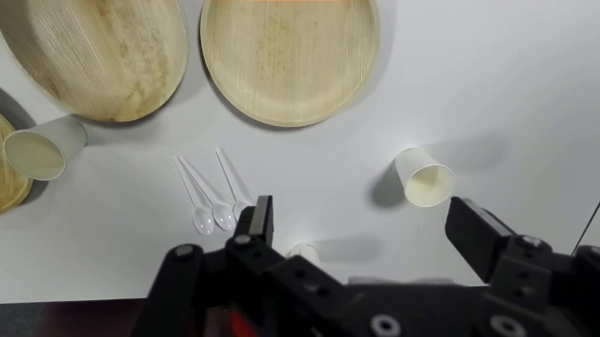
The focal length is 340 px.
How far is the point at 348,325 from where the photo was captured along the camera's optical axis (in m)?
0.07

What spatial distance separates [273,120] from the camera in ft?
1.70

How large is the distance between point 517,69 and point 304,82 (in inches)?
12.83

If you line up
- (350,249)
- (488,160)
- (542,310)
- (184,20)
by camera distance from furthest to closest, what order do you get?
(350,249), (488,160), (184,20), (542,310)

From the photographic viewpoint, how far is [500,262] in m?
0.10

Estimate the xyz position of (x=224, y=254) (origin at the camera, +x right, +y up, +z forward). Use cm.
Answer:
(-2.6, -2.9, 11.7)

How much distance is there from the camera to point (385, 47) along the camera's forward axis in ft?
1.64

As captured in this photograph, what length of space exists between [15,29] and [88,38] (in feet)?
0.30

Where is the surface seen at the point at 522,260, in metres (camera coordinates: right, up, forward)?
(0.067, -0.027, 0.104)

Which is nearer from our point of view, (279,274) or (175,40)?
(279,274)

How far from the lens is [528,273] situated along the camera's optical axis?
9.6 centimetres

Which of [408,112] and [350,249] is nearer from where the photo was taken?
[408,112]

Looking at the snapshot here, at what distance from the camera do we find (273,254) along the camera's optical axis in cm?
11.0

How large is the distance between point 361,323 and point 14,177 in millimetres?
703

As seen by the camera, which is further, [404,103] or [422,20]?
[404,103]

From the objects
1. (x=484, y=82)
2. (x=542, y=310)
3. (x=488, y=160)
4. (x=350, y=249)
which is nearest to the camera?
(x=542, y=310)

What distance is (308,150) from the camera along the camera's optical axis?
575 millimetres

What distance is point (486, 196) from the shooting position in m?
0.64

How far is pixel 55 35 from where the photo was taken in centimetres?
47.0

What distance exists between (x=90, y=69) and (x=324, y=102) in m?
0.34

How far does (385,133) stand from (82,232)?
57.4cm

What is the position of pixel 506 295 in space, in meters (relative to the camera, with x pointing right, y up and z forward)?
(0.052, -0.032, 0.087)

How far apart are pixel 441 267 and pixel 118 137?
67.0 centimetres
